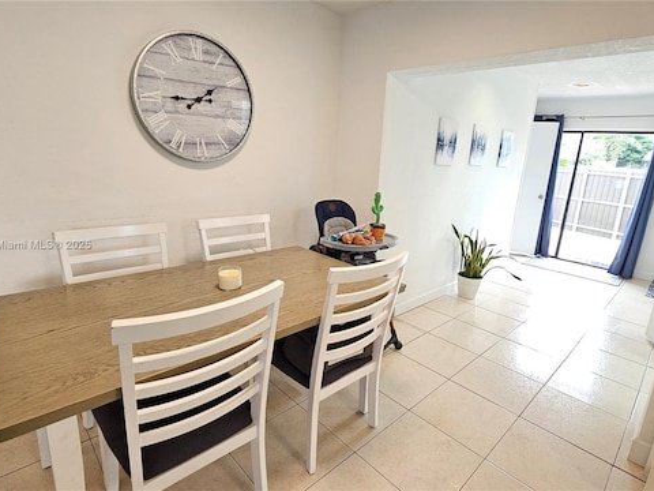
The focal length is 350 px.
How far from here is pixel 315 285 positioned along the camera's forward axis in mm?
1776

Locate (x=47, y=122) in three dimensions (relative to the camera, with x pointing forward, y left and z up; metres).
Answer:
(1.80, 1.33, 0.59)

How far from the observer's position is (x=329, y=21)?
8.86 ft

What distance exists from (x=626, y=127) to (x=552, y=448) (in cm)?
473

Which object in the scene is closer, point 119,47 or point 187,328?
point 187,328

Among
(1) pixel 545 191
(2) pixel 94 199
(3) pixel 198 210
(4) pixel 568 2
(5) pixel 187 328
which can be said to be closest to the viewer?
(5) pixel 187 328

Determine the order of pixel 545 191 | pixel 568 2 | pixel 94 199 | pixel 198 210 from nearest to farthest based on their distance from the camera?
1. pixel 568 2
2. pixel 94 199
3. pixel 198 210
4. pixel 545 191

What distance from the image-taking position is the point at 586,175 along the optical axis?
16.7 ft

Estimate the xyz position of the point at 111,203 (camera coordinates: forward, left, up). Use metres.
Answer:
(2.04, 1.18, 0.23)

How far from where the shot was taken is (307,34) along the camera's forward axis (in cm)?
260

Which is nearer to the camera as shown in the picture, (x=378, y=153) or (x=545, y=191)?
(x=378, y=153)

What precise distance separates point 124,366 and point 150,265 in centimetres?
127

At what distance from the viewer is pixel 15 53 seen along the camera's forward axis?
1677mm

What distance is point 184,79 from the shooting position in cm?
210

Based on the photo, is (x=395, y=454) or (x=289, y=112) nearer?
(x=395, y=454)

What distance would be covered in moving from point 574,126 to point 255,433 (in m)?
5.78

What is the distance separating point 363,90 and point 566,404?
257 centimetres

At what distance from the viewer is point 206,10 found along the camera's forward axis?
2.12 meters

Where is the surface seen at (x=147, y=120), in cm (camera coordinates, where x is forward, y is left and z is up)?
(202, 98, 69)

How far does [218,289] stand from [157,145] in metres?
0.99

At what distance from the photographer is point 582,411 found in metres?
2.01

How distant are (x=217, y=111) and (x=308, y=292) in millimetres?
1346

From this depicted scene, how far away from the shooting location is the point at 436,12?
2.15m
